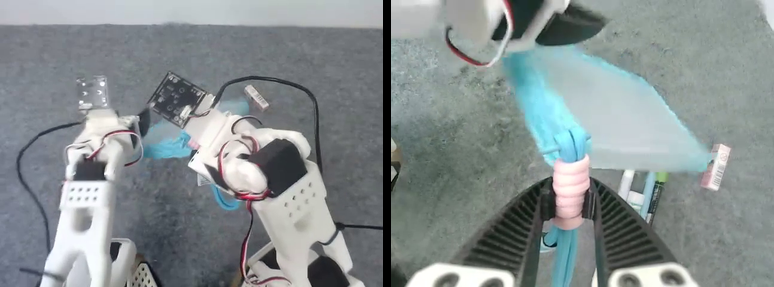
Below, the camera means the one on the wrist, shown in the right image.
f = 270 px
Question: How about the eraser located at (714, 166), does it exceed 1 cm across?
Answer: Yes

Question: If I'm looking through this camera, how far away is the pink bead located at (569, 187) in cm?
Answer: 12

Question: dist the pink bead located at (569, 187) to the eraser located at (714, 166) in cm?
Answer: 30

